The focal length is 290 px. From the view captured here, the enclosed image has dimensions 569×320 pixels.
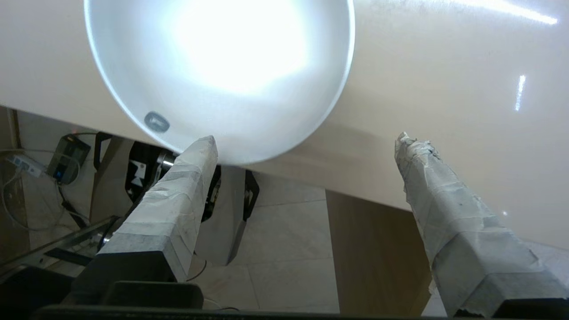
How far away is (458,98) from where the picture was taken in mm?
198

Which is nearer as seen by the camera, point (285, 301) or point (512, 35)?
point (512, 35)

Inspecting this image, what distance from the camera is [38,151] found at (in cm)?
138.1

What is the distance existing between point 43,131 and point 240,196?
1042 millimetres

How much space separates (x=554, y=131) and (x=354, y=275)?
0.431 metres

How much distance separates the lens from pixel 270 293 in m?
1.631

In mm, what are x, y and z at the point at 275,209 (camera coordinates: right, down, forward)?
(-49, 228, 1363)

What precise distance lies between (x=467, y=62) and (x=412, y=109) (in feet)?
0.145

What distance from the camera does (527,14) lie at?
17.6cm

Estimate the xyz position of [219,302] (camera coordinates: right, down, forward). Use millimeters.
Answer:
(-395, 838, 1702)

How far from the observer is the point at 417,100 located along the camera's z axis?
0.654ft

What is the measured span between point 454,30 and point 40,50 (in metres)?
0.275

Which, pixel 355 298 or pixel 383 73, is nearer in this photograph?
pixel 383 73

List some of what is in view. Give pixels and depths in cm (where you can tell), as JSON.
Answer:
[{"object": "dish", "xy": [217, 75]}, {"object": "bare counter", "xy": [444, 67], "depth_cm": 19.0}]

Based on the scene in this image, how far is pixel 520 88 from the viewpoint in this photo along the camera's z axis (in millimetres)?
194

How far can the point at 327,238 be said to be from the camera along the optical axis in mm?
1412

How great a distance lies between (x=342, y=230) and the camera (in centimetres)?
69.2

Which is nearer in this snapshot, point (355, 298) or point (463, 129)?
point (463, 129)
